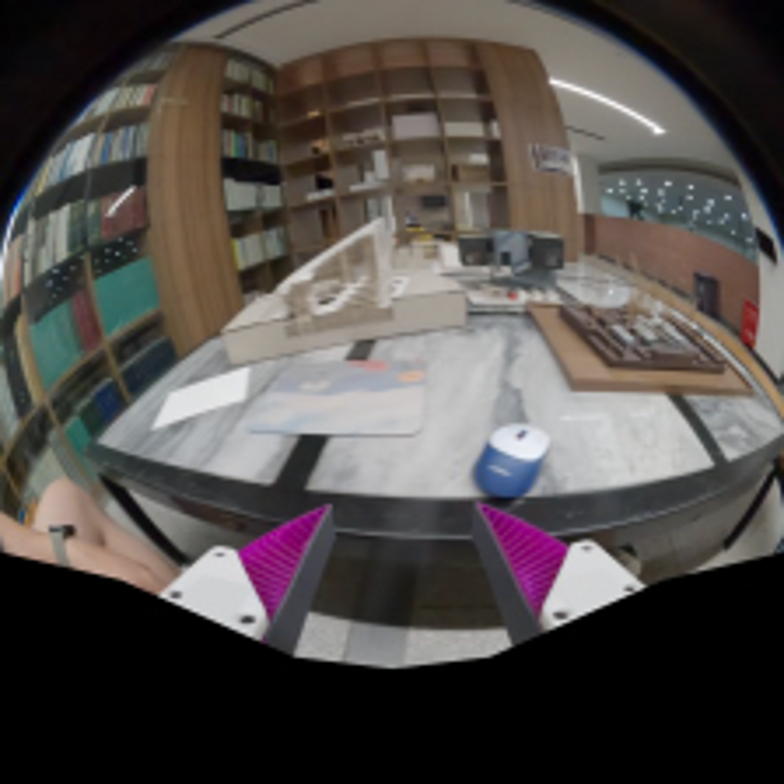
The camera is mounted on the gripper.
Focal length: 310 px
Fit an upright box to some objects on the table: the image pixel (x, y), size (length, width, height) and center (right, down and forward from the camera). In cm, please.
1. blue and white mouse: [512, 456], [8.2, 5.6, 3.9], [12.0, 7.0, 27.9] cm

